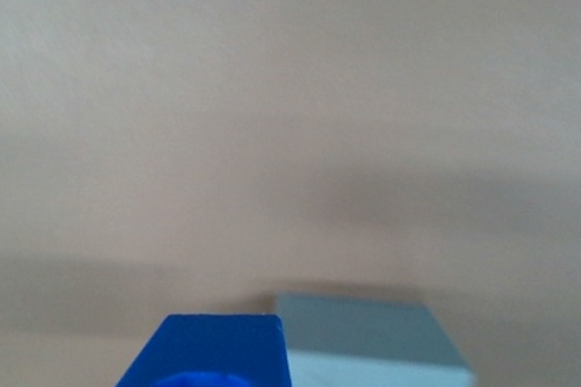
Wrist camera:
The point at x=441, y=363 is 75 millimeters above the table.
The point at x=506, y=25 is 0 millimeters above the table.
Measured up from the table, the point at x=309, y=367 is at 78 millimeters.
